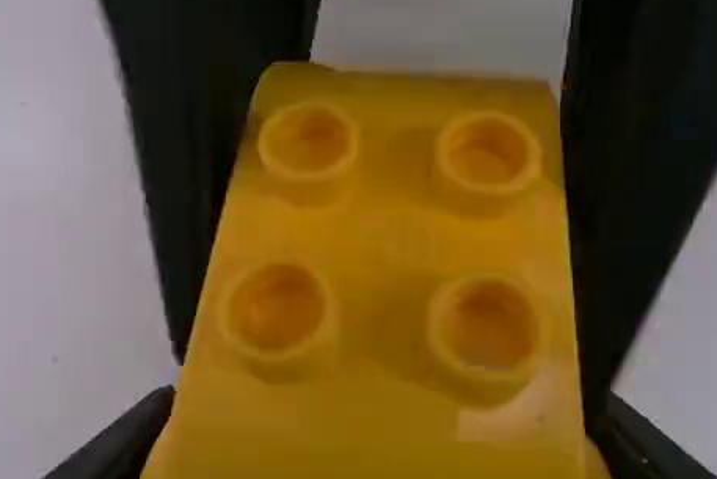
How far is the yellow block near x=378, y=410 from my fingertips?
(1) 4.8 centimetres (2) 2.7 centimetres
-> 1
